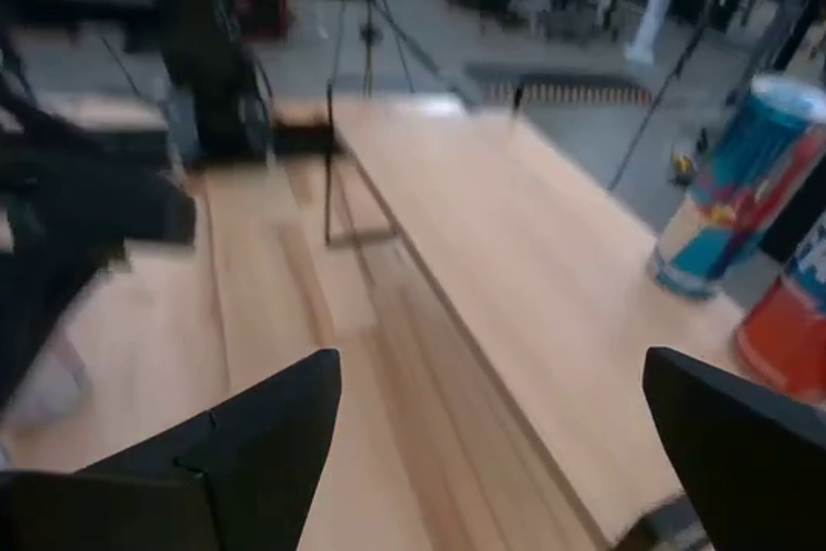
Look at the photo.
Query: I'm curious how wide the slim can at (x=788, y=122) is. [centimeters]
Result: 5.4 centimeters
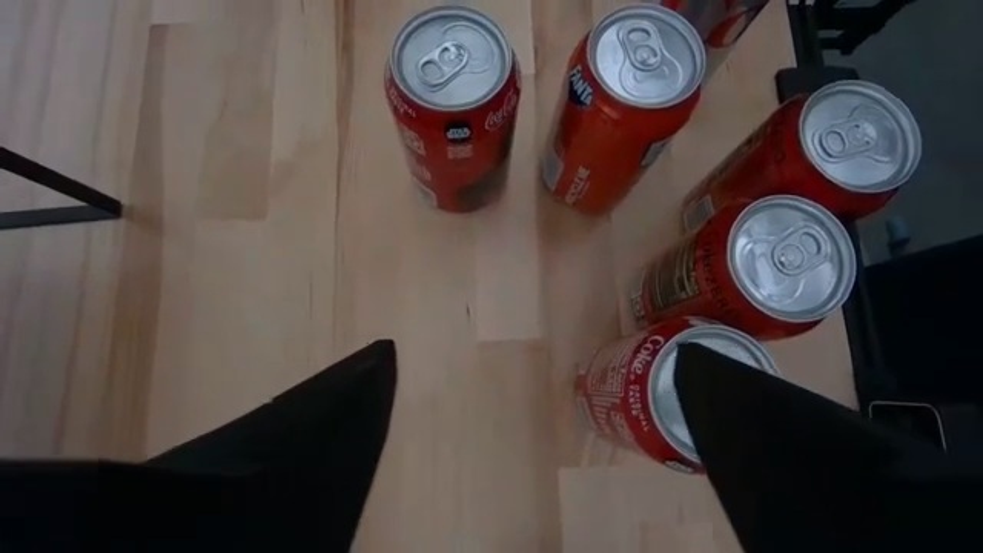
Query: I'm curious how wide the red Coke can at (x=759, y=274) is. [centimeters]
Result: 5.4 centimeters
